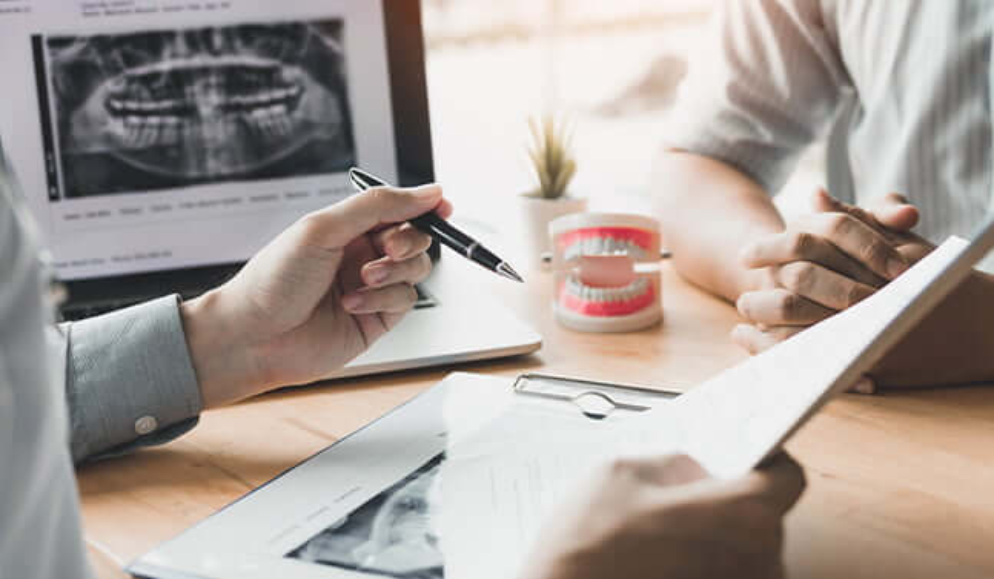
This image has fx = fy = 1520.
Planning a pinch grasp on the white ceramic pot located at (541,220): how wide is it in m? Return JSON. -> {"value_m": 0.06}
Tell me the width of the gray shirt sleeve located at (129,380) in the real world. I need it in m. Return JSON. -> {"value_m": 0.10}
Length of the black pen located at (443,231) in m? Return JSON. -> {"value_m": 0.13}
Which sits in front relative to the camera, the gray shirt sleeve located at (129,380) or the dental teeth model located at (606,272)? Return JSON. -> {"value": "gray shirt sleeve"}
how wide the dental teeth model located at (606,272) is in m? Return JSON. -> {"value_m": 0.08}
